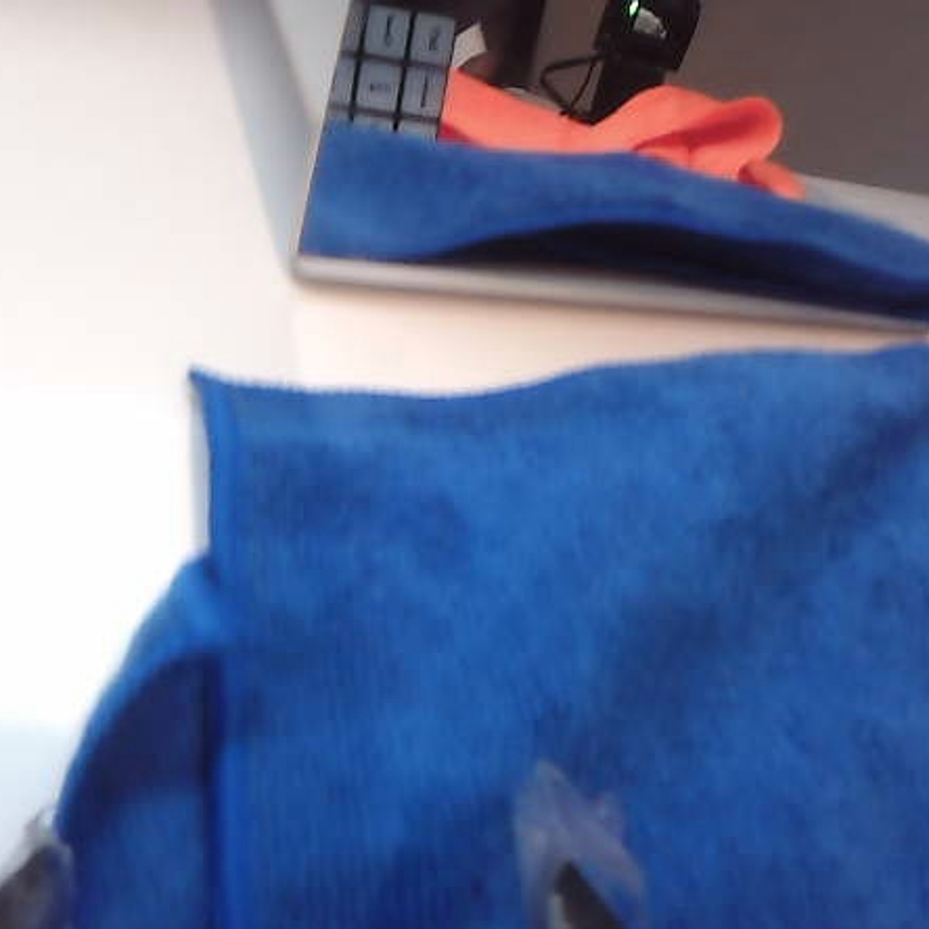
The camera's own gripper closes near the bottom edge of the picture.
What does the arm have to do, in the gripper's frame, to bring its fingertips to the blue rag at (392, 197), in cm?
The fingertips need to go 0.9 cm right, 3.9 cm up and 14.0 cm forward.

